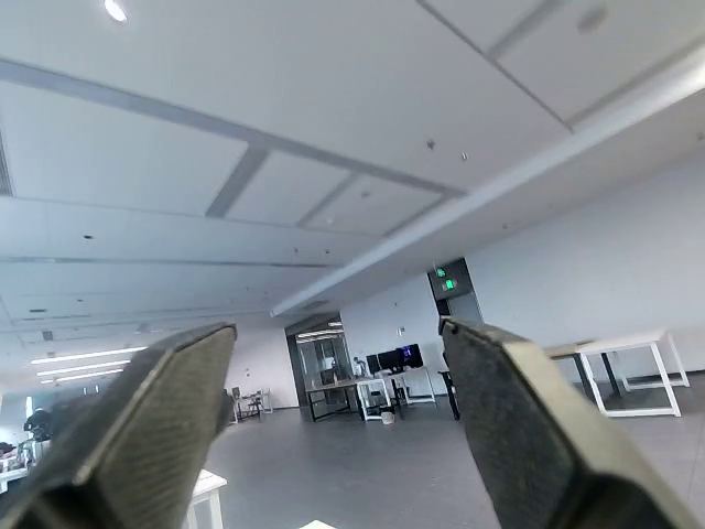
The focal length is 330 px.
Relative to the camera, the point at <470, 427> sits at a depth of 8 cm.
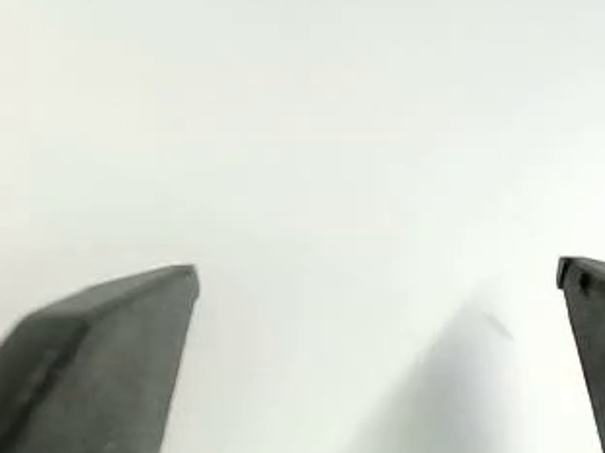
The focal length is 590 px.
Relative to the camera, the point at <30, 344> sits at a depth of 7 cm.
